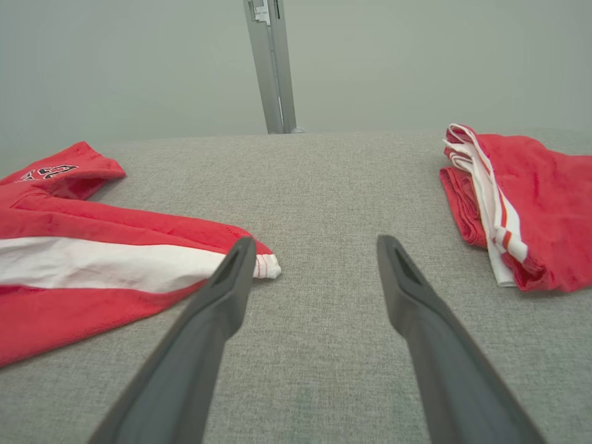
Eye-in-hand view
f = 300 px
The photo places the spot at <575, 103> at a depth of 558 mm.
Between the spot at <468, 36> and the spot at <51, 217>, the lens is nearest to the spot at <51, 217>.
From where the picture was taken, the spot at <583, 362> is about 150 mm away.
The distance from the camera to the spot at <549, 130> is 355 mm.
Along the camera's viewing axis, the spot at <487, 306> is 178 mm out.
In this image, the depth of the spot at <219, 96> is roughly 650 mm.
